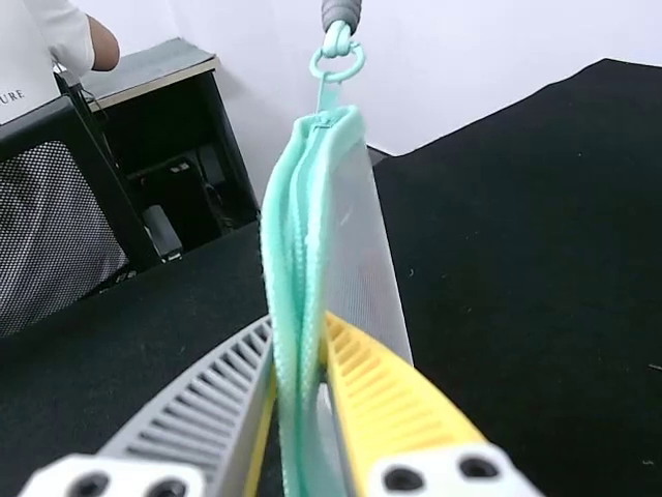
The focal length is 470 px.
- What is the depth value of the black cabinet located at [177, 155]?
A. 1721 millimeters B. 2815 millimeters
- A
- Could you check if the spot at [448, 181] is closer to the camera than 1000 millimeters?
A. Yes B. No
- A
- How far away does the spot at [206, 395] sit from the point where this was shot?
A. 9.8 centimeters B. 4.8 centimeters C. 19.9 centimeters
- A
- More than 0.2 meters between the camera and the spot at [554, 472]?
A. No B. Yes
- B
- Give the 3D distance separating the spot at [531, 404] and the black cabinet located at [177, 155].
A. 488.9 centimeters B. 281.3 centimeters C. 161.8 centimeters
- C
